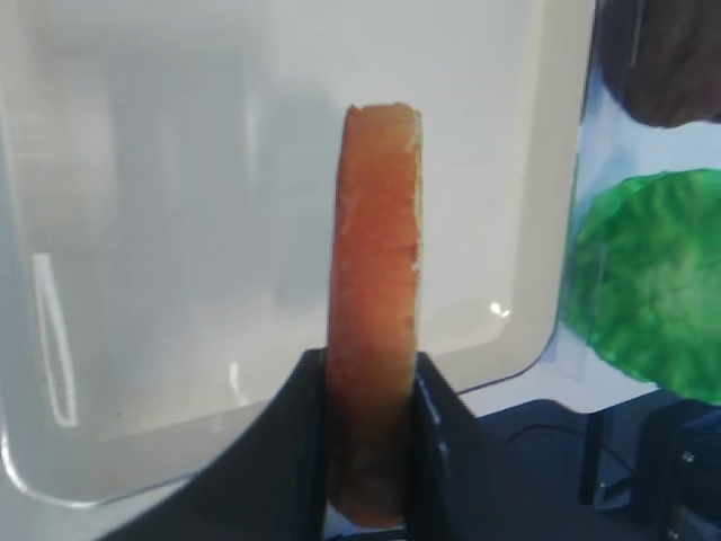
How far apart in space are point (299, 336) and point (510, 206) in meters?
0.131

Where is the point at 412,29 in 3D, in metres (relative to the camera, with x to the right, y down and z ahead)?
(0.022, -0.092, 0.238)

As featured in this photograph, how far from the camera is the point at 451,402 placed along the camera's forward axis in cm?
9.3

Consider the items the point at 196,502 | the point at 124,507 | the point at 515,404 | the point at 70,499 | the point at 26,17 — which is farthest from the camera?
the point at 515,404

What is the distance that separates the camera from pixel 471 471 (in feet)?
0.239

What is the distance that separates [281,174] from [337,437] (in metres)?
0.149

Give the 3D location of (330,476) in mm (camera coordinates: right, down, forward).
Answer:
(-5, 40, 97)

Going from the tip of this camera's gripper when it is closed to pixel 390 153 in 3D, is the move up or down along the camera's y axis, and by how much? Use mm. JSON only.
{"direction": "up", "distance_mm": 45}

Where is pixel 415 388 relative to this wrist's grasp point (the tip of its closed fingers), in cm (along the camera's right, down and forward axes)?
(0.8, -0.3, -2.4)

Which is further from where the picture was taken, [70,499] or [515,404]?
[515,404]

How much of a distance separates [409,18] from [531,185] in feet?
0.358

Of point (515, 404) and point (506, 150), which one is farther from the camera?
point (515, 404)

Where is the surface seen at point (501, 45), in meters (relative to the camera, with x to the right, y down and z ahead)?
(0.066, -0.094, 0.262)

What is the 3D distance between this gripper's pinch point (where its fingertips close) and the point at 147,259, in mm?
124

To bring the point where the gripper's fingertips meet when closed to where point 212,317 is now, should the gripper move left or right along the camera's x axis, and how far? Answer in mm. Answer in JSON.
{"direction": "left", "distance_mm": 63}

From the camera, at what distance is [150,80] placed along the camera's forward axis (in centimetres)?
19.6

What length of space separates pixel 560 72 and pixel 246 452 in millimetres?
249

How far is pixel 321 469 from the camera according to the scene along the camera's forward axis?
3.72 inches

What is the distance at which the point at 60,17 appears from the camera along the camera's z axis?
180 millimetres

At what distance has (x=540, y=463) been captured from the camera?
1.251 ft

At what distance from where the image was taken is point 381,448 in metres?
0.093

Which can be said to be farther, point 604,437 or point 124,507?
point 604,437

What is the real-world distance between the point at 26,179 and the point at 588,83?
254mm

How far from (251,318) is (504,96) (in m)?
0.160

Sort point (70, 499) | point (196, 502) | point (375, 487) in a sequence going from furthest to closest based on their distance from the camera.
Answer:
point (70, 499)
point (375, 487)
point (196, 502)

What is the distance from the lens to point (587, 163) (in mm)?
308

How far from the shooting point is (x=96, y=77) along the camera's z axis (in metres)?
0.189
